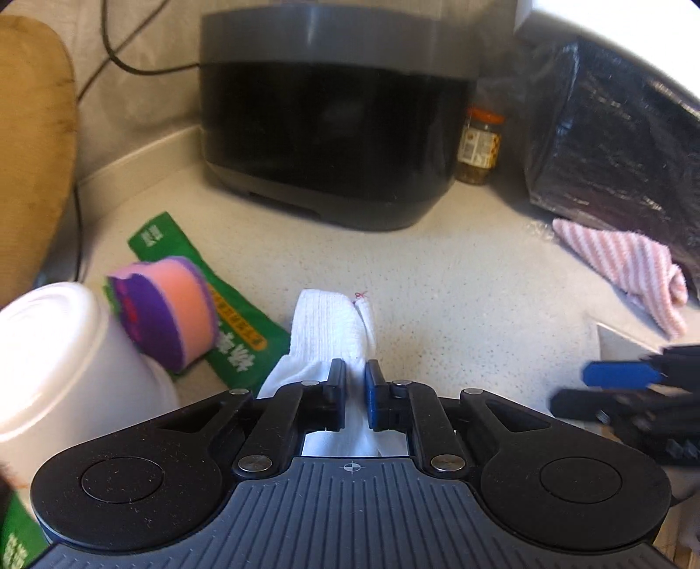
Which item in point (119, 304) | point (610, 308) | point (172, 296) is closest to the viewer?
point (172, 296)

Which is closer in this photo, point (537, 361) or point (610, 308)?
point (537, 361)

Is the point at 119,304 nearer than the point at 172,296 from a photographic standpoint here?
No

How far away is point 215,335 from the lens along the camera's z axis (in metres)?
0.189

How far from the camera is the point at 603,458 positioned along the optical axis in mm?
48

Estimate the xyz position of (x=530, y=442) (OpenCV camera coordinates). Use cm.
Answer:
(4.0, 3.5, 6.0)

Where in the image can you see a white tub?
(57,359)

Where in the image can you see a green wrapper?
(228,307)

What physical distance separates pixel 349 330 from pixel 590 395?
0.137m

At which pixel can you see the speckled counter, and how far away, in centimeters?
[460,307], 27.1 centimeters

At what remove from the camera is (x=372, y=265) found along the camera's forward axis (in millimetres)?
301

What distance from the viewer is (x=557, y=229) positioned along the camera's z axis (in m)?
0.369

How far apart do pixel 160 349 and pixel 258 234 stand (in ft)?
0.579

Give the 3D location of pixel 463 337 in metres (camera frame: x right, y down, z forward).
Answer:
(0.088, 0.039, 0.248)

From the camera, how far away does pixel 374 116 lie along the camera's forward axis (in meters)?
0.254

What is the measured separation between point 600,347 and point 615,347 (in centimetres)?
3.3

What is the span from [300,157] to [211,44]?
0.170 metres

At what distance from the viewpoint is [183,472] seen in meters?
0.053

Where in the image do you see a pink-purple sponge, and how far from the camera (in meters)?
(171, 307), 0.155 meters

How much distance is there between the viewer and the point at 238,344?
0.204m

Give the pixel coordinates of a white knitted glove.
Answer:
[337,324]

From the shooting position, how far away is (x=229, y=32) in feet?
0.761
